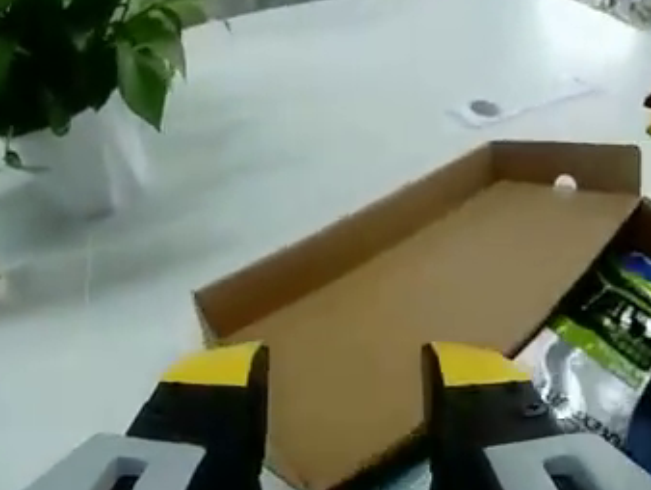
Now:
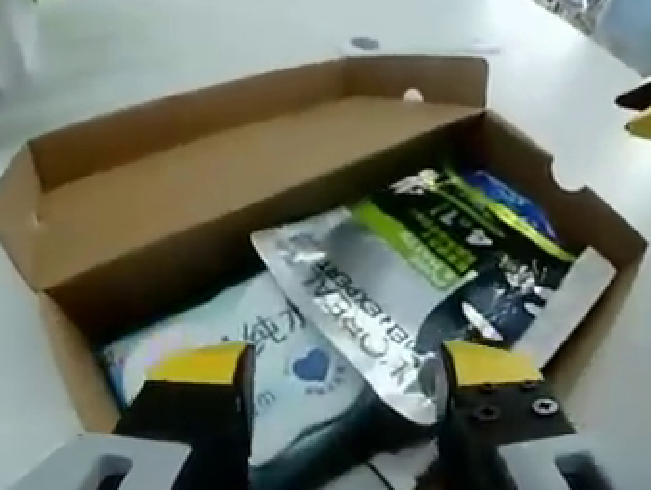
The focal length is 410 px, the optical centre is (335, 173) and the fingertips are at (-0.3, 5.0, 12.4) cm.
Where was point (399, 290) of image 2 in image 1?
[607, 400]
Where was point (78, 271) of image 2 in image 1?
[353, 468]
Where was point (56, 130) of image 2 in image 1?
[223, 278]
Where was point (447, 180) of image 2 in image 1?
[618, 275]
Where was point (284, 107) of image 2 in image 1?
[443, 208]
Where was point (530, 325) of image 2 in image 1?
out of view
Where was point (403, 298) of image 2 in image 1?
[611, 406]
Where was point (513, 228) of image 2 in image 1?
out of view
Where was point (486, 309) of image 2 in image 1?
out of view
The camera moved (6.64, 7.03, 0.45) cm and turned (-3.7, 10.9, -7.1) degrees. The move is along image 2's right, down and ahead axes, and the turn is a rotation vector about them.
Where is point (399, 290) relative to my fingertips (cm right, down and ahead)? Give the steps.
Match in image 1: (607, 400)
Lens distortion: too large to triangulate
Depth ≈ 18.2 cm
Right of the camera ≈ 3.0 cm
Down from the camera ≈ 5.4 cm
From the fingertips = (right, down, depth) - fingertips = (3.0, 5.4, 18.2) - (-0.3, 5.0, 12.4) = (3.3, 0.4, 5.8) cm
Between the fingers? no
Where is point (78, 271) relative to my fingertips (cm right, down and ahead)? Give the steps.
Match in image 1: (353, 468)
Lens distortion: too large to triangulate
Depth ≈ 13.7 cm
Right of the camera ≈ -10.3 cm
Down from the camera ≈ 3.9 cm
From the fingertips = (right, down, depth) - fingertips = (-10.3, 3.9, 13.7) - (-0.3, 5.0, 12.4) = (-10.0, -1.1, 1.3) cm
Between the fingers? no
